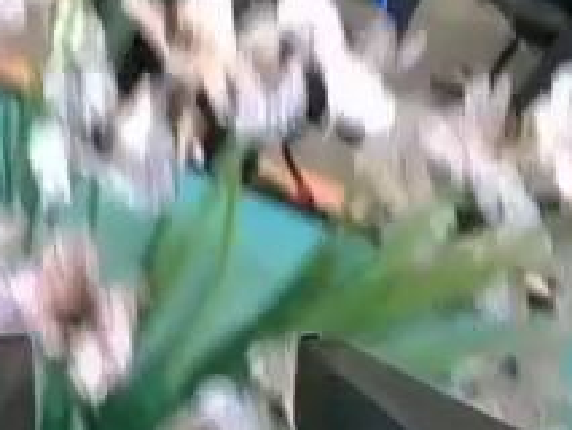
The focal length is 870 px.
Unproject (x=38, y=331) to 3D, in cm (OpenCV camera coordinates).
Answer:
(-4.8, 2.3, 16.2)

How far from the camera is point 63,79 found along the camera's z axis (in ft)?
0.59

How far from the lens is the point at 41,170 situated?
0.584ft

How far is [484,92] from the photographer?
0.26 metres

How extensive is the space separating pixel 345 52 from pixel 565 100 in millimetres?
100

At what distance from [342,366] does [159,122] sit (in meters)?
0.09

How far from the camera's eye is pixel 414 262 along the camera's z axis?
0.873 feet

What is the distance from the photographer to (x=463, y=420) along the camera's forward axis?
0.09m

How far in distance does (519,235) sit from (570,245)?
0.01 m

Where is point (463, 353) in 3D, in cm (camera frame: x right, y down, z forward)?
(5.0, 4.1, 27.6)

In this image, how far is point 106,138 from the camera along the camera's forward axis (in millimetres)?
175

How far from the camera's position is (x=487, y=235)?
0.25 metres

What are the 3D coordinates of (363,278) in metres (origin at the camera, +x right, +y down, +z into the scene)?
(0.021, 0.019, 0.271)

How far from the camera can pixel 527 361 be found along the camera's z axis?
0.28 metres

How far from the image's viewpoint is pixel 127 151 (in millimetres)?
172
